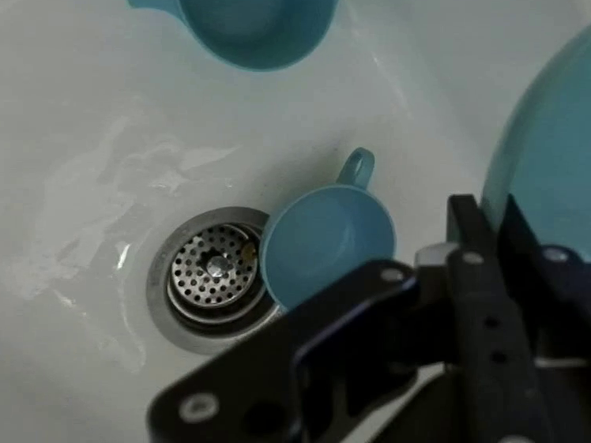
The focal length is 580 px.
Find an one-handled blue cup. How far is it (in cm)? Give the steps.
Pixel: (329, 234)
Edge pixels: (260, 261), (378, 201)
Size in the image = √((378 − 260)² + (261 − 201)²) = 132 px
Physical size ≈ 9.7 cm
Distance from the camera = focal length × physical size ÷ size in the image = 580 × 9.7 ÷ 132 = 42.6 cm
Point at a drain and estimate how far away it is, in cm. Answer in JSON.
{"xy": [209, 299], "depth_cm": 42.3}
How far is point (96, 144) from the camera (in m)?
0.366
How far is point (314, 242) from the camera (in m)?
0.432
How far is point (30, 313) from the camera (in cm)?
36.5
